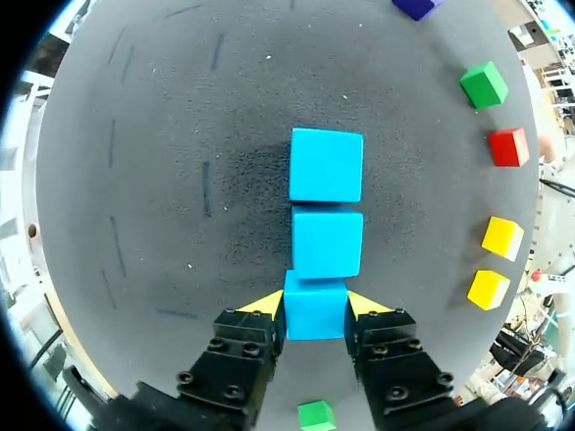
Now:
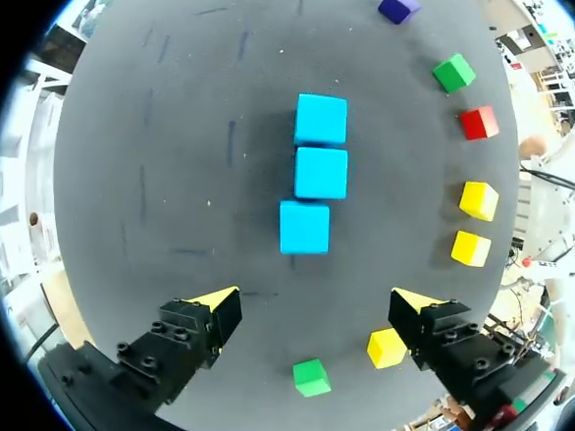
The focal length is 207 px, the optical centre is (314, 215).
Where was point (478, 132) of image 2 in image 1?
[510, 159]
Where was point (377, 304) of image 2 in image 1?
hidden
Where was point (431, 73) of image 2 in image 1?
[459, 84]
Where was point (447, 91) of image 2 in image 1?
[476, 107]
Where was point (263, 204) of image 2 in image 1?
[253, 267]
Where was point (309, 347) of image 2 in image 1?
[313, 392]
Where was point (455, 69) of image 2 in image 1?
[490, 82]
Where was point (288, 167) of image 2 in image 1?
[283, 221]
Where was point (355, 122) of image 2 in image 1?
[370, 154]
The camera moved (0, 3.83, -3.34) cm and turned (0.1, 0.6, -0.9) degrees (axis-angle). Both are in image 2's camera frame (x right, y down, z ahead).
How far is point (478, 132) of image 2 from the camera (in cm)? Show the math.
Match in image 1: (510, 159)
Lens distortion: too large to triangulate
Depth by eye ~ 14.7 cm
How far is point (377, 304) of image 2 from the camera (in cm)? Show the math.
Match in image 1: hidden, so can't triangulate
Depth by eye ~ 18.0 cm
